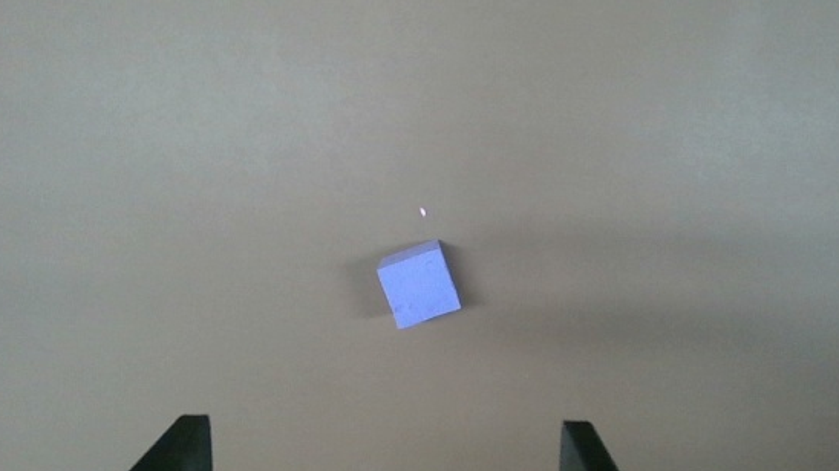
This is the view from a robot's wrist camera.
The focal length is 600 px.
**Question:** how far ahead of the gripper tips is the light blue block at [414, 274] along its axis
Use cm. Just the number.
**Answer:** 38.2

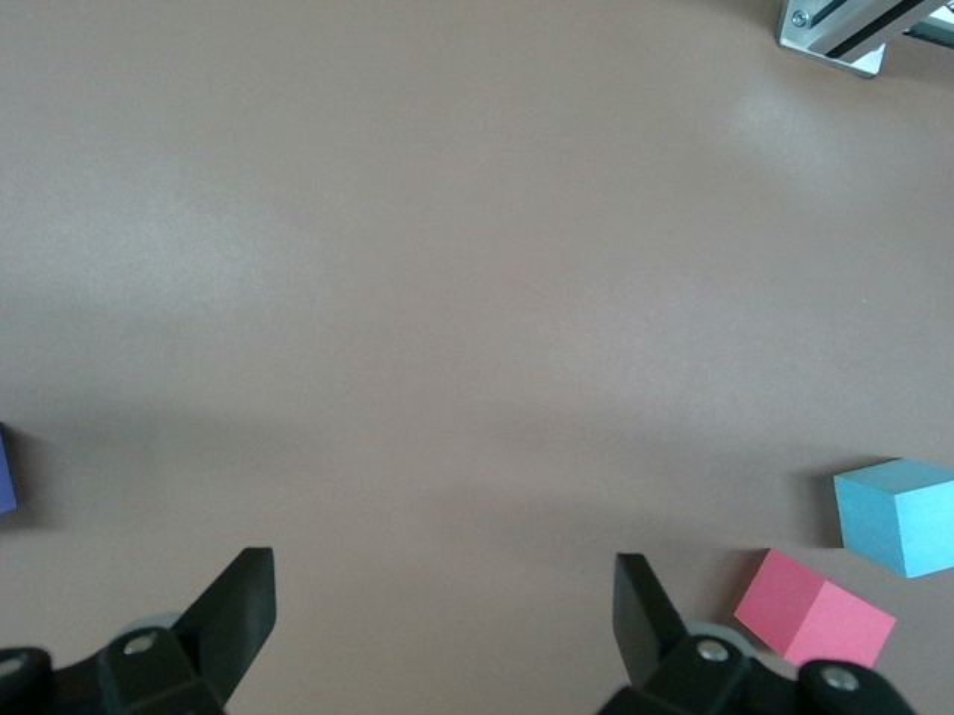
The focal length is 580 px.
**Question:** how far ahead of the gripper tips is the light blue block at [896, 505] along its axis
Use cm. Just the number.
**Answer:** 21.3

